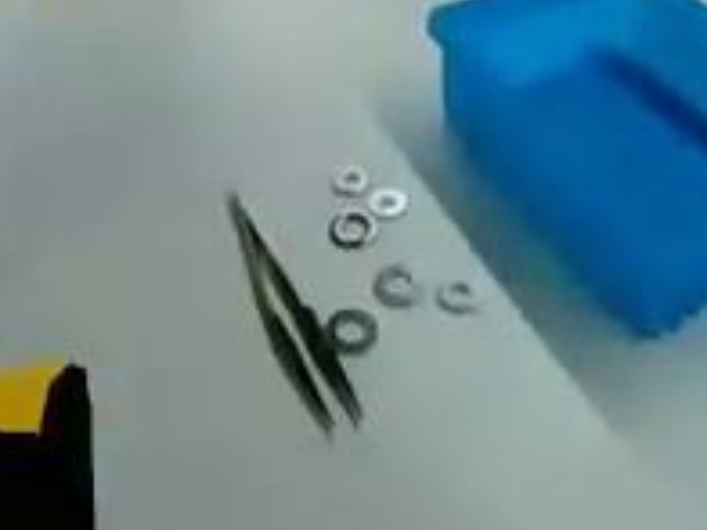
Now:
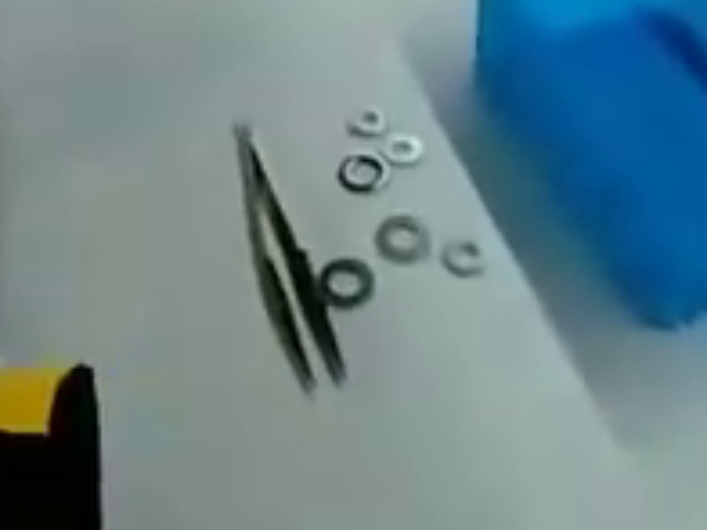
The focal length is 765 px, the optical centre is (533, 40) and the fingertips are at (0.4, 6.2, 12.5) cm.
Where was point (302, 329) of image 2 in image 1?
[316, 377]
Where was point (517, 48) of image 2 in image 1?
[484, 99]
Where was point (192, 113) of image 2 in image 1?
[178, 186]
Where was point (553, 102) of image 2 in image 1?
[523, 146]
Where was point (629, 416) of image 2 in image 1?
[621, 426]
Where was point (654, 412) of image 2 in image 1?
[646, 419]
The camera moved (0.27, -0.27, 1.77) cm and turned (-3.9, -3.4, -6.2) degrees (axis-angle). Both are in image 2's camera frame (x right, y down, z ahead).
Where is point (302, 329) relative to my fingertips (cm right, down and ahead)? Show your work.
Match in image 1: (316, 377)
Lens distortion: too large to triangulate
Estimated depth ≈ 22.4 cm
Right of the camera ≈ -7.4 cm
Down from the camera ≈ 9.2 cm
Offset = (right, down, depth) - fingertips = (-7.4, 9.2, 22.4) - (0.4, 6.2, 12.5) = (-7.8, 3.0, 9.9) cm
Would the fingertips close on that exact spot? no
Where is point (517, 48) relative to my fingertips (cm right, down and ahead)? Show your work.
Match in image 1: (484, 99)
Lens distortion: small
Corrected for the turn = (484, 99) rotated by (3.9, 3.4, 6.2) degrees = (526, 44)
Parallax in x = 526 - 517 = 9 px, too small to triangulate
Estimated depth ≈ 28.9 cm
Right of the camera = (x - centre x) × depth / focal length = (517 - 533) × 28.9 / 765 = -0.6 cm
Down from the camera = (y - centre y) × depth / focal length = (48 - 40) × 28.9 / 765 = 0.3 cm
Offset = (right, down, depth) - fingertips = (-0.6, 0.3, 28.9) - (0.4, 6.2, 12.5) = (-1.0, -5.9, 16.4) cm
Would the fingertips close on that exact spot? no
